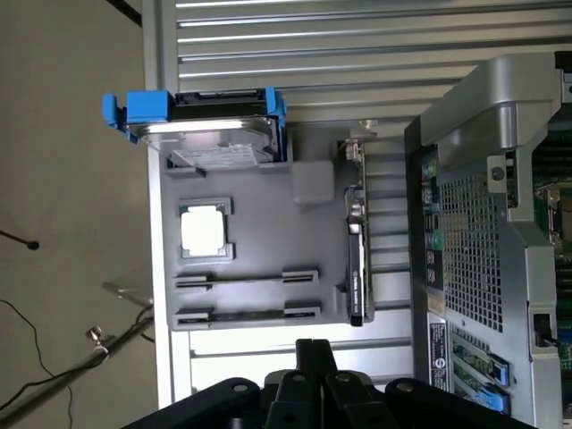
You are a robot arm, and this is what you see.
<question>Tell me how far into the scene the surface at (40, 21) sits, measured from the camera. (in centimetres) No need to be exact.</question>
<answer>130cm</answer>
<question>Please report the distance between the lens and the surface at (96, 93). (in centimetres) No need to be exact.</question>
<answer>128cm</answer>
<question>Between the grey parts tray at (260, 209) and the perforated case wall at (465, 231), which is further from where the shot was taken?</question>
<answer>the grey parts tray</answer>
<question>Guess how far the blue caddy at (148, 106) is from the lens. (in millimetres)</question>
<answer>220mm</answer>
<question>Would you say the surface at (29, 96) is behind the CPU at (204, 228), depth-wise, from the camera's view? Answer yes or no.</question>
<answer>yes</answer>
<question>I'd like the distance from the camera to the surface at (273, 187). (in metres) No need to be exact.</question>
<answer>0.37m</answer>
